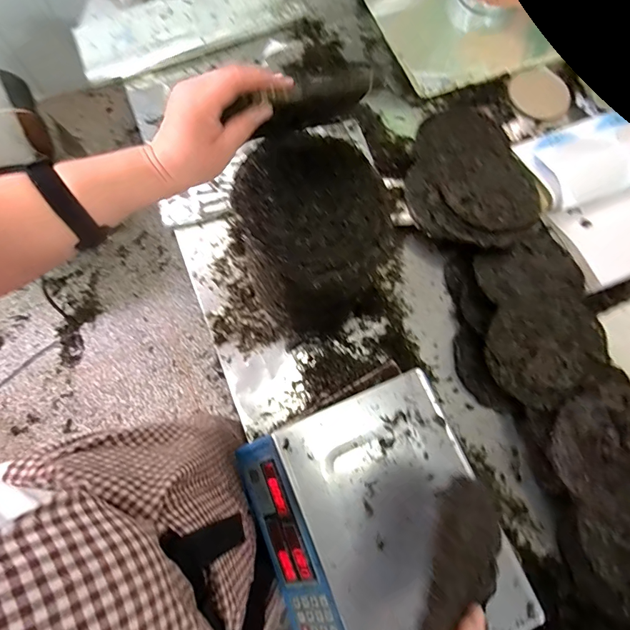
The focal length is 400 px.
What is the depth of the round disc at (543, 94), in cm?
95.1
